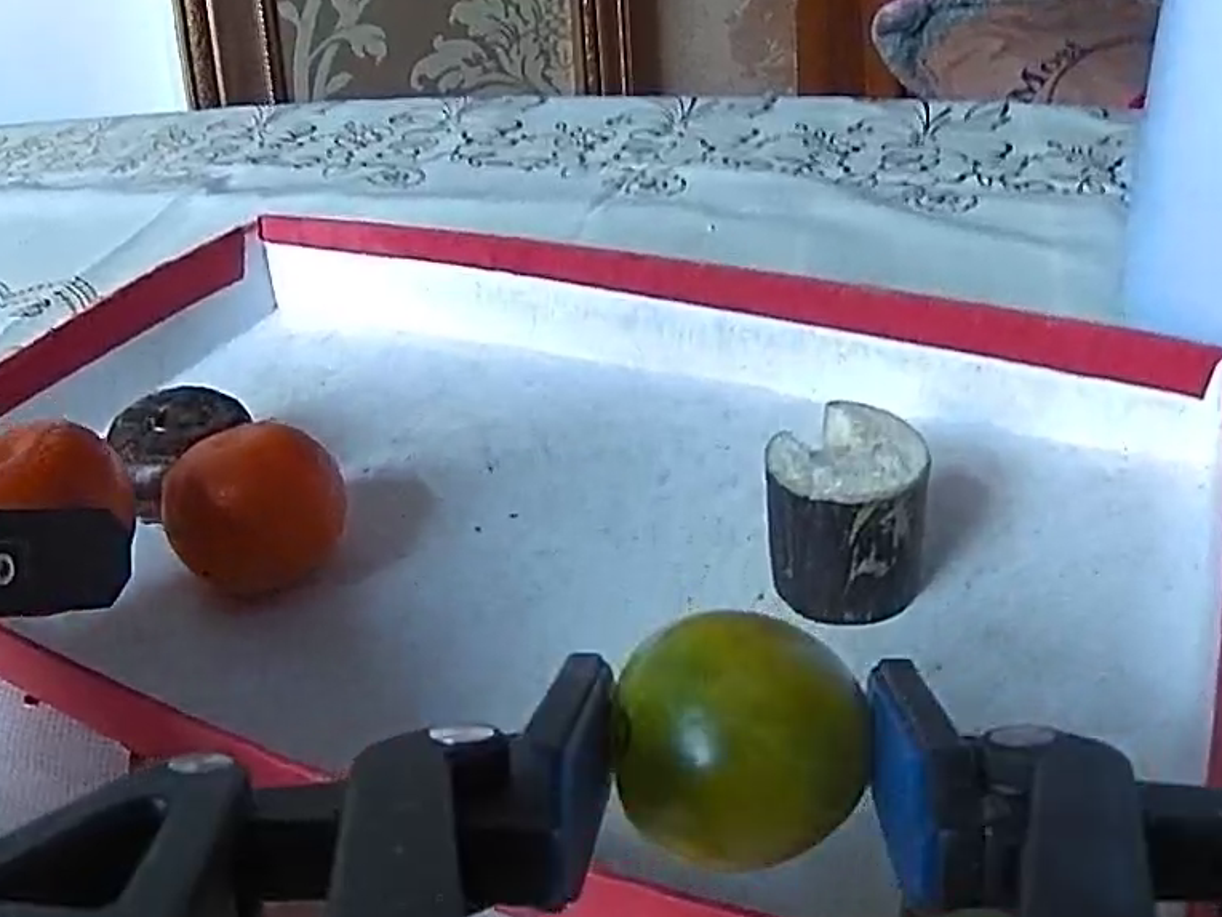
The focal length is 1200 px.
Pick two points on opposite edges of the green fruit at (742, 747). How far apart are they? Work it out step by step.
True size: about 3.0 cm
Edges: (742, 612), (742, 871)
Apparent size = 871 - 612 = 259 px
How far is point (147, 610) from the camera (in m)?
0.257
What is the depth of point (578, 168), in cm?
52.1
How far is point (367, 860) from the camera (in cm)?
7.4
